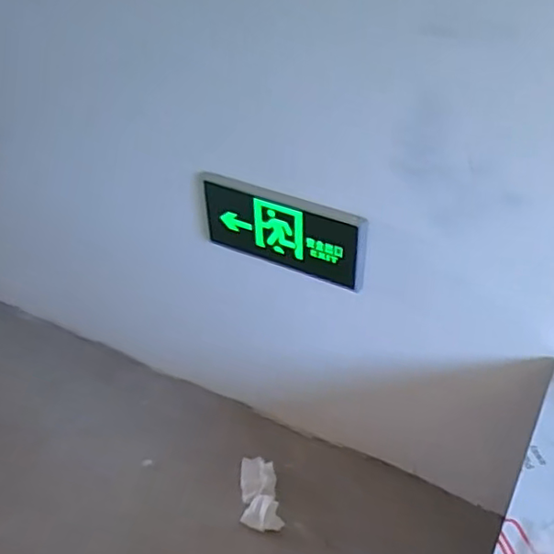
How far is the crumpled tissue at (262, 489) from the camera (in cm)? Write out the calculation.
Edge pixels: (261, 457), (261, 531)
True size ≈ 15.7 cm
Size in the image = 531 - 457 = 74 px
Focal length ≈ 610 px
Depth = focal length * true size / size in the image = 610 * 15.7 / 74 = 129.4 cm
